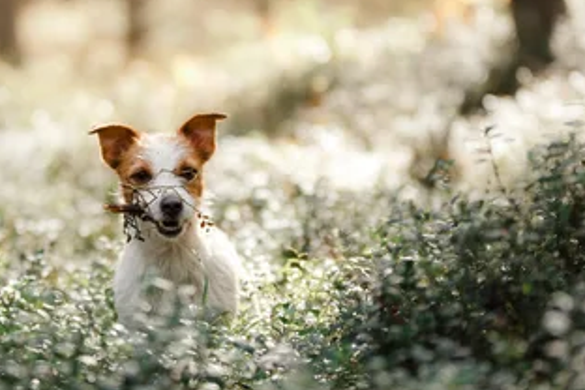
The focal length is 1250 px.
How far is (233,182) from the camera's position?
10294mm

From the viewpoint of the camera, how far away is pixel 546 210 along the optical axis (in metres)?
6.04

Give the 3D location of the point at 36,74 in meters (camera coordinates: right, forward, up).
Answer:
(-4.32, 20.90, 2.05)

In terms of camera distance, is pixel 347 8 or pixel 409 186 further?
pixel 347 8

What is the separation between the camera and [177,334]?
16.4 feet

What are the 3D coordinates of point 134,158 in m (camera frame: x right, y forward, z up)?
(-0.86, 6.74, 0.20)

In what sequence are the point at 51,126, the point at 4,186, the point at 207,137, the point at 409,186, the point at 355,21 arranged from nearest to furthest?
the point at 207,137, the point at 409,186, the point at 4,186, the point at 51,126, the point at 355,21

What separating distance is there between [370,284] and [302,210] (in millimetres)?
2846

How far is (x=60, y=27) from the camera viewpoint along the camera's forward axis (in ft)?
119

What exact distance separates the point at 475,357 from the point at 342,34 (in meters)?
12.6

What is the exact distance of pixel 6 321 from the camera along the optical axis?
613cm

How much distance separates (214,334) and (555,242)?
1.65 m

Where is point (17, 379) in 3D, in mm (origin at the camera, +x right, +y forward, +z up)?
(-1122, 5050, -757)

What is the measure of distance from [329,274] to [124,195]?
3.92ft

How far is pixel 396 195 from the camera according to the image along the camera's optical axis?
8.28 meters

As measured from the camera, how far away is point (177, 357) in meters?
5.18

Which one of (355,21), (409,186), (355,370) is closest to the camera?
(355,370)

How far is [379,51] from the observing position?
15.8 m

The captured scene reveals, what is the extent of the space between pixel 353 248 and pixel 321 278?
836 mm

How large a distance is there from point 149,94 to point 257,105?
246 centimetres

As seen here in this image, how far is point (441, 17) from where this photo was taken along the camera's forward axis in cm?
1652

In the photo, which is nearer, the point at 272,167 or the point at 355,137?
the point at 272,167

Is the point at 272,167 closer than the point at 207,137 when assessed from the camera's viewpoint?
No
